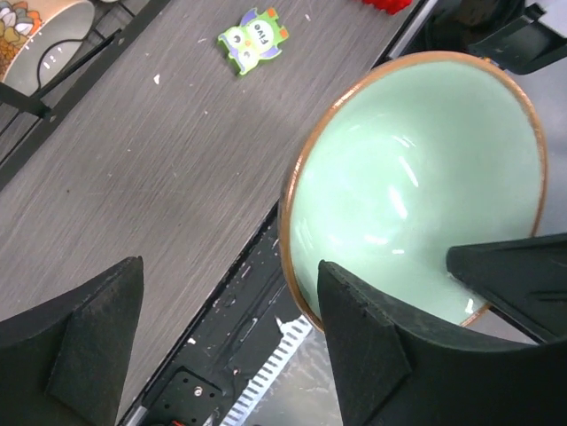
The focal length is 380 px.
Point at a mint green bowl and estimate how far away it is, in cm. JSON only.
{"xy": [416, 175], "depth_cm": 17.7}
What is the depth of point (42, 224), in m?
0.42
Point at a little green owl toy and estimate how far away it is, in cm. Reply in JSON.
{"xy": [252, 39], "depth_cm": 40.8}
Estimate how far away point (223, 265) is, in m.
0.46
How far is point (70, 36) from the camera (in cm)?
37.0
